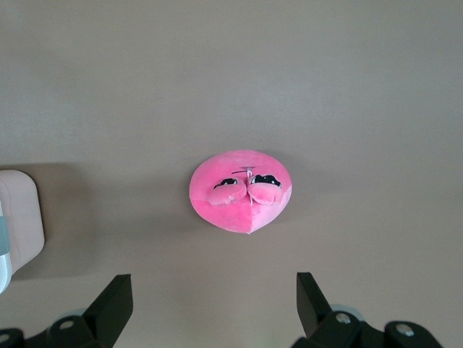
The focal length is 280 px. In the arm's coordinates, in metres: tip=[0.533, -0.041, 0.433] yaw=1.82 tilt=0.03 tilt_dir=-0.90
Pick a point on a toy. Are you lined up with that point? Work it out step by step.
Toy: pixel (240, 188)
Spot straight below the gripper: (228, 196)
Offset right in the image ≈ 0.018 m
Offset up in the image ≈ 0.010 m
Image right, in the arm's axes = (cos(yaw), sin(yaw)) = (cos(1.82), sin(1.82)) = (-0.247, 0.969)
Image up, in the arm's axes = (-sin(yaw), cos(yaw)) = (-0.969, -0.247)
Move = offset right × image right + offset up × image up = 0.018 × (-0.247, 0.969) + 0.010 × (-0.969, -0.247) = (-0.014, 0.015) m
Goal = tip + move = (0.533, -0.041) + (-0.014, 0.015) = (0.519, -0.026) m
Distance to move = √((-0.014)² + 0.015²) = 0.021 m
Lined up (within 0.02 m)? 0.021 ≥ 0.02, so no
